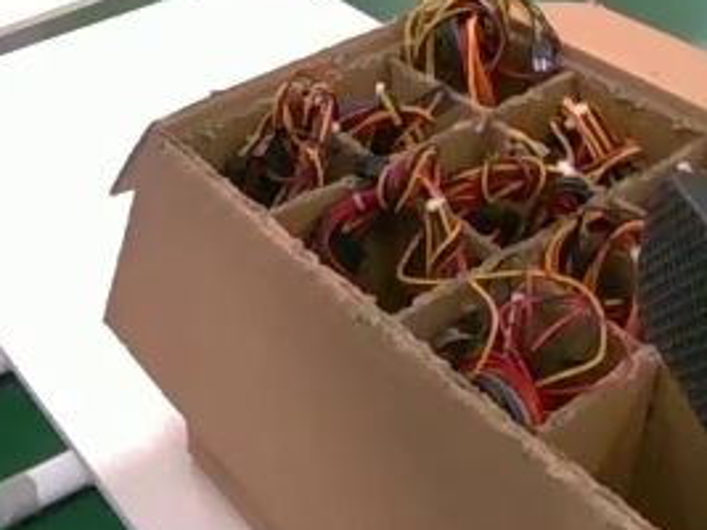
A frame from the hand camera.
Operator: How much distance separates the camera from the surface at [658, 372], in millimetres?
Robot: 536 millimeters
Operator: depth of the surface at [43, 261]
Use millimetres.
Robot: 957 millimeters
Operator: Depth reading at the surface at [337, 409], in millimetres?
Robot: 550 millimeters
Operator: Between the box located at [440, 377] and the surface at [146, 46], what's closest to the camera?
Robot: the box located at [440, 377]
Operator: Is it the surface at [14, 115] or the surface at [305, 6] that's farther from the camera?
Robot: the surface at [305, 6]
